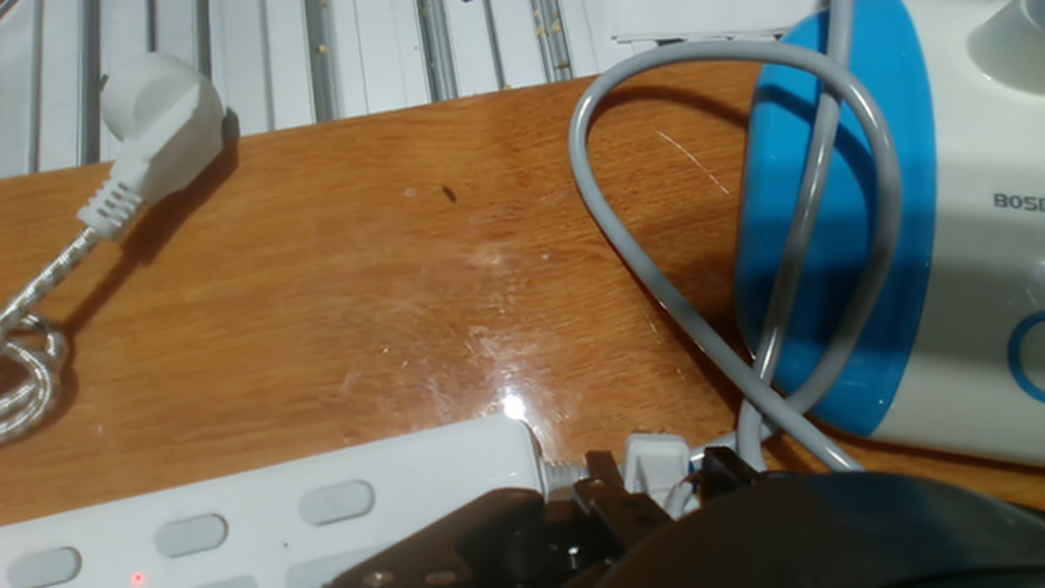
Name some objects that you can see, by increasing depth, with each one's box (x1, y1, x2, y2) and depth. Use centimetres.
- white power strip: [0, 415, 544, 588]; 20.8 cm
- gray cable: [568, 41, 901, 470]; 21.1 cm
- gray cable: [736, 0, 854, 470]; 22.0 cm
- gray cable: [0, 227, 101, 444]; 24.8 cm
- white power plug: [0, 54, 224, 443]; 25.1 cm

